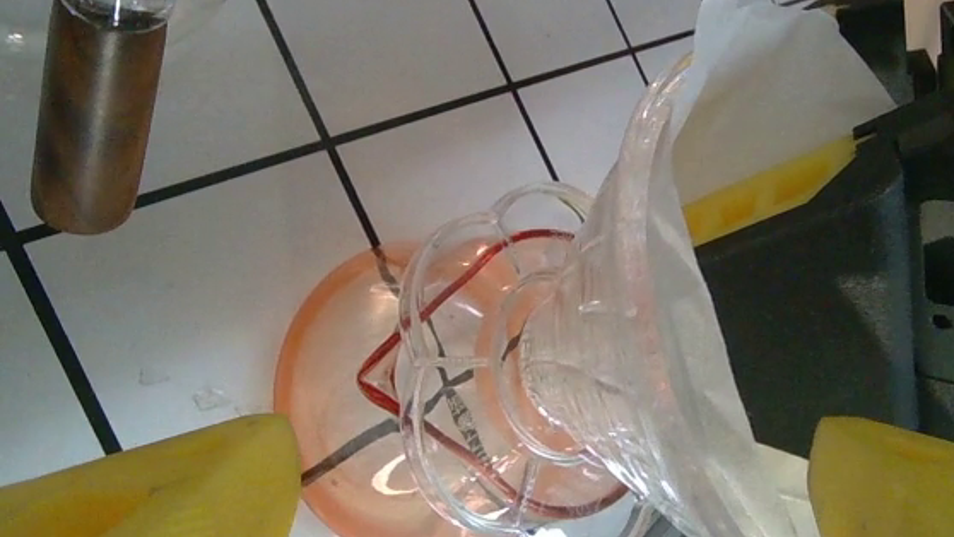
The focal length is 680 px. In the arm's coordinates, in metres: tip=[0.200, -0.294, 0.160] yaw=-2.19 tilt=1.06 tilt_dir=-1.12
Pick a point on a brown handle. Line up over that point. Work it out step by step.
Brown handle: at (100, 79)
Spot straight below the gripper: (553, 448)
Offset right in the image ~ -0.060 m
Offset up in the image ~ 0.072 m
Image right, in the arm's axes = (cos(yaw), sin(yaw)) = (cos(-2.19), sin(-2.19)) = (-0.580, -0.814)
Image up, in the arm's axes = (-sin(yaw), cos(yaw)) = (0.814, -0.580)
Move = offset right * image right + offset up * image up = -0.060 * (-0.580, -0.814) + 0.072 * (0.814, -0.580) = (0.093, 0.007) m
New position = tip + move = (0.200, -0.294) + (0.093, 0.007) = (0.293, -0.287) m
Length of the move = sqrt(0.093**2 + 0.007**2) = 0.093 m
Lined up before the move (within 0.02 m)? 0.093 >= 0.02, so no
